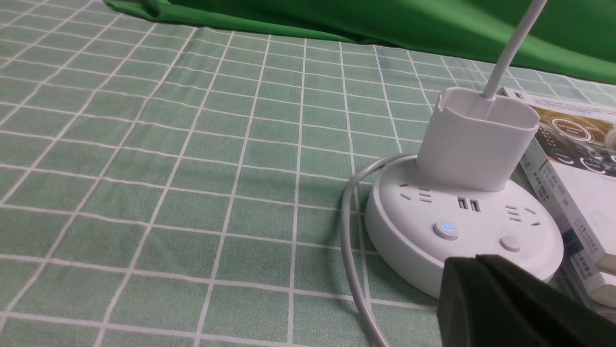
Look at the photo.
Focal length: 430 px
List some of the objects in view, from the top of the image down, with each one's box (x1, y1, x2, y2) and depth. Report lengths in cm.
white box: [500, 88, 616, 274]; 38.1 cm
white box: [521, 155, 616, 317]; 27.5 cm
white box: [512, 165, 616, 323]; 30.5 cm

